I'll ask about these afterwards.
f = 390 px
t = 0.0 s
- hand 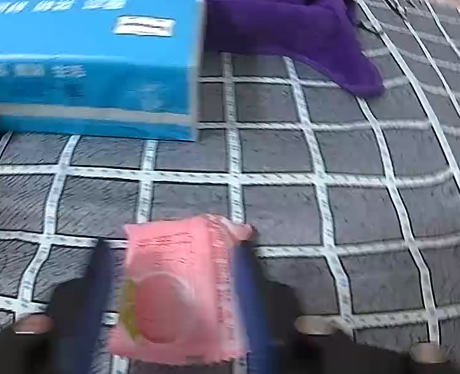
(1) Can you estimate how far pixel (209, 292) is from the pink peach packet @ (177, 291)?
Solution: Approximately 0.8 cm.
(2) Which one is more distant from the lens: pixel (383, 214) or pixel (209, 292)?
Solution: Pixel (383, 214) is the more distant one.
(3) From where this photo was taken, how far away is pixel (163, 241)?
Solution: Close to 11.2 cm.
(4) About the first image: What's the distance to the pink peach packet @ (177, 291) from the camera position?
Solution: The pink peach packet @ (177, 291) sits about 10.3 cm away.
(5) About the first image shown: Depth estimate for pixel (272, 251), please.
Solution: Somewhere near 16.9 cm.
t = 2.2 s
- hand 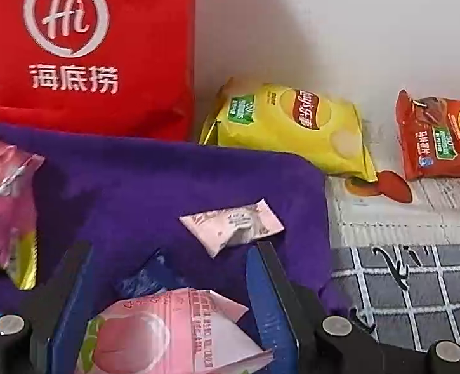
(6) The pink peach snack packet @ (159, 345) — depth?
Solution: Estimated at 9.4 cm.
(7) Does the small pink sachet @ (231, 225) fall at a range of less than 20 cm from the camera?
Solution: No
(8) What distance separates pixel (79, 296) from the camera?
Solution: Maybe 9.1 cm.
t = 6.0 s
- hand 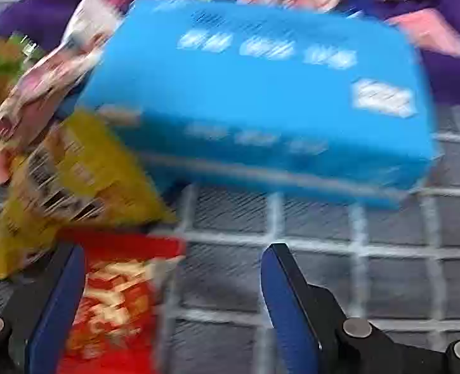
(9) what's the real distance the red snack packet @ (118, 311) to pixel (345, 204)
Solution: The distance is about 11.8 cm.
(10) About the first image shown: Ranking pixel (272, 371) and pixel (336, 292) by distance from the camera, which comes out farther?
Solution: I'd go with pixel (336, 292).
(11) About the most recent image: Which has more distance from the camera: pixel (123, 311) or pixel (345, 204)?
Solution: Pixel (345, 204) is the more distant one.
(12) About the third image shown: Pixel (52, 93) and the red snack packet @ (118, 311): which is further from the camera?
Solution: That's pixel (52, 93).
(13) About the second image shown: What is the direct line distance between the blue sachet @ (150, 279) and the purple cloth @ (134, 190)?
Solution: About 11.3 cm.
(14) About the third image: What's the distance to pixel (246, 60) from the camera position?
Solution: Estimated at 16.3 cm.
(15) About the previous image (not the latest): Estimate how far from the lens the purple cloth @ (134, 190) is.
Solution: That's 36.0 cm.
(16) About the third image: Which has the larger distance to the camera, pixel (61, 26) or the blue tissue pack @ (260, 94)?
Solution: Pixel (61, 26) sits farther back.
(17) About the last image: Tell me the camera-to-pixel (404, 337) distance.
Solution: Pixel (404, 337) sits about 15.8 cm away.
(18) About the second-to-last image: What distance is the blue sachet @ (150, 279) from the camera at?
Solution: It's 27.3 cm away.
